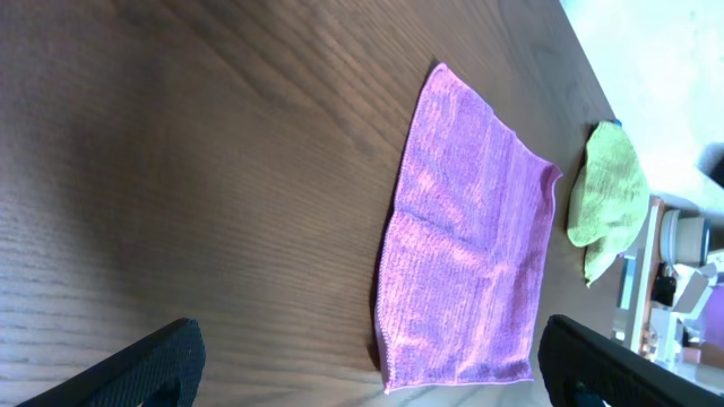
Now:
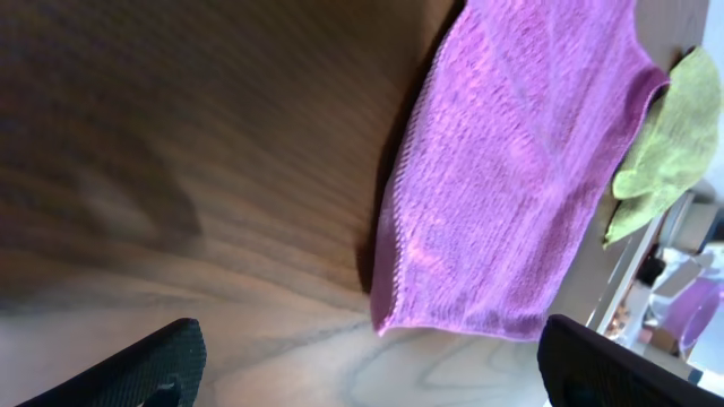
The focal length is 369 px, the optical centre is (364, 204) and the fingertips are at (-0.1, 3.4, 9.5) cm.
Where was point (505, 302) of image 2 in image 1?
[492, 355]
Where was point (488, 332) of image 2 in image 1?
[481, 382]
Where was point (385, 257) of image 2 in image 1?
[384, 348]
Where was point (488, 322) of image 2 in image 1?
[480, 374]
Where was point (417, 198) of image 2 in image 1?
[396, 308]
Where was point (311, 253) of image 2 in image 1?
[342, 355]
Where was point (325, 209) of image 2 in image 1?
[344, 330]
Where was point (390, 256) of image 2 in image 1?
[386, 346]
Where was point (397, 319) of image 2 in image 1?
[401, 383]
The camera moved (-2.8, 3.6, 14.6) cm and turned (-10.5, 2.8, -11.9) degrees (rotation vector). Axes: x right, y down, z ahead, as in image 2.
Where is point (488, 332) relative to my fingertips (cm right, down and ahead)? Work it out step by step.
Same point in image 1: (481, 382)
Lens distortion: small
Without the rotation = (481, 382) rotated by (10.5, -2.8, 11.9) degrees = (425, 320)
Disparity in x = 425 - 488 = -63 px
Pixels from centre = 425 - 364 = 61 px
Depth = (focal length * move right - pixels from centre * move ahead) / disparity = (369 * (-2.8) - 61 * 14.6) / (-63) = (-1033.2 - 890.6) / (-63) = -1923.8 / (-63) = 30.5 cm
Right of the camera = (x - centre x) * depth / focal length = (488 - 364) * 30.5 / 369 = 10.2 cm
Down from the camera = (y - centre y) * depth / focal length = (332 - 204) * 30.5 / 369 = 10.6 cm
Offset = (right, down, depth) - fingertips = (10.2, 10.6, 30.5) - (-0.1, 3.4, 9.5) = (10.3, 7.2, 21.0) cm
Is that point where the fingertips would close? no
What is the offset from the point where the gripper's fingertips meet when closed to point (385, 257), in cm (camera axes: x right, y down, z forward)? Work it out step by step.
Same point in image 1: (384, 348)
Lens distortion: small
Without the rotation = (384, 348) rotated by (10.5, -2.8, 11.9) degrees = (344, 274)
Disparity in x = 344 - 385 = -41 px
Pixels from centre = 344 - 364 = -20 px
Depth = (focal length * move right - pixels from centre * move ahead) / disparity = (369 * (-2.8) - (-20) * 14.6) / (-41) = (-1033.2 - (-292)) / (-41) = -741.2 / (-41) = 18.1 cm
Right of the camera = (x - centre x) * depth / focal length = (385 - 364) * 18.1 / 369 = 1.0 cm
Down from the camera = (y - centre y) * depth / focal length = (257 - 204) * 18.1 / 369 = 2.6 cm
Offset = (right, down, depth) - fingertips = (1.0, 2.6, 18.1) - (-0.1, 3.4, 9.5) = (1.1, -0.8, 8.6) cm
Is that point where the fingertips would close? no
